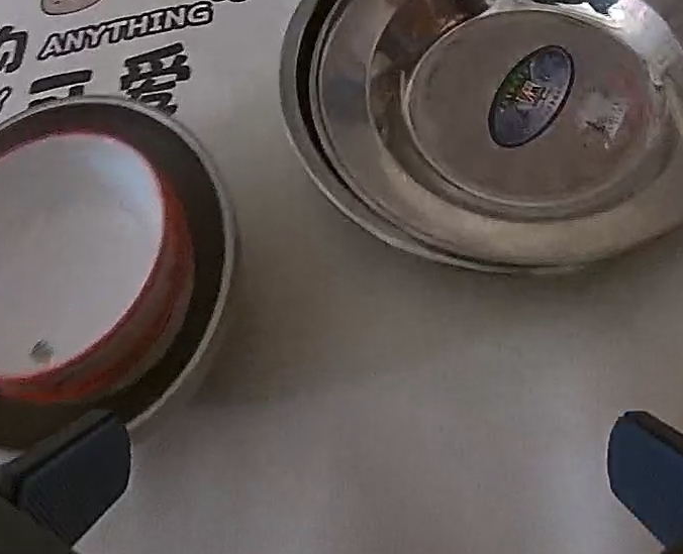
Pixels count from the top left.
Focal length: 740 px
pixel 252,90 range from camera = 30.1 centimetres
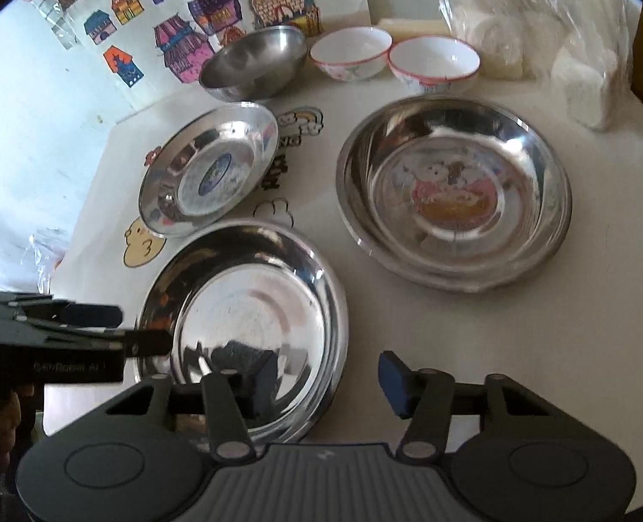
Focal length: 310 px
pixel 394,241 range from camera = 19.2 centimetres
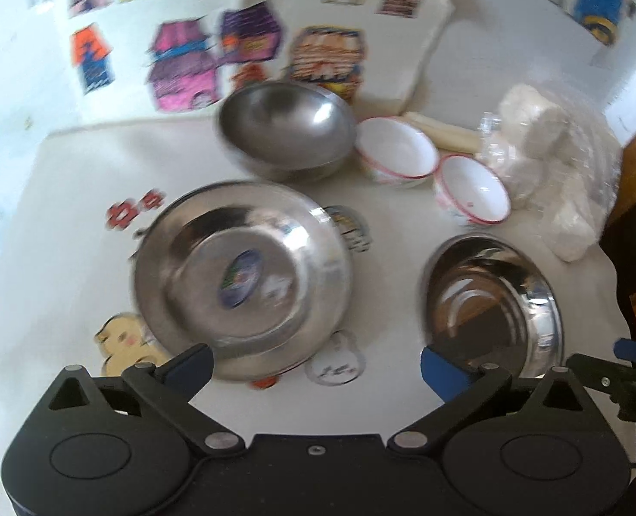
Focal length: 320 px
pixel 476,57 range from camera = 27.5 centimetres
